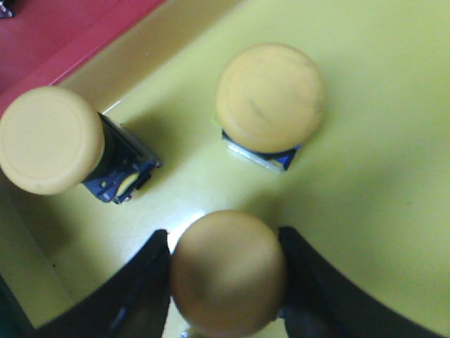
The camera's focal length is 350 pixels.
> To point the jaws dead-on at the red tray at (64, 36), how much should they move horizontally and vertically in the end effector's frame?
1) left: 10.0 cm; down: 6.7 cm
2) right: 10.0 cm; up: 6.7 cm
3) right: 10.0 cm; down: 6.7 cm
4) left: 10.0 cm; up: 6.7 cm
4)
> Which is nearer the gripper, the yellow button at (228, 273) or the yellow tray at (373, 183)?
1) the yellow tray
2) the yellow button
2)
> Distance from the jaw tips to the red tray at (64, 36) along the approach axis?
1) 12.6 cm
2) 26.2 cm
1)
